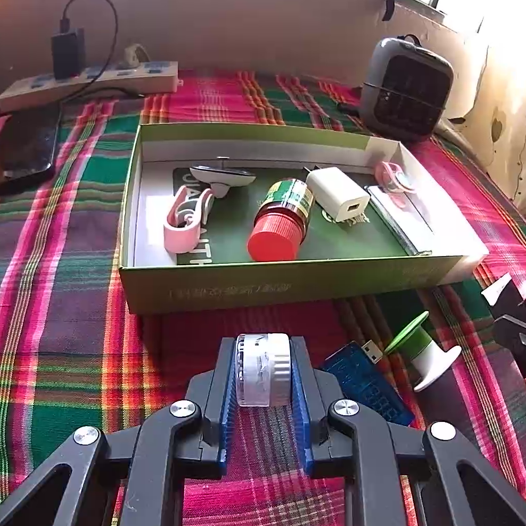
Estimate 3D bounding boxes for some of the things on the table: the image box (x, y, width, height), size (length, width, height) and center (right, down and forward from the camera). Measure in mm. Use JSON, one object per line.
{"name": "green and white hook", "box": [384, 311, 78, 81], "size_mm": [33, 25, 31], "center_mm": [81, 51, 151]}

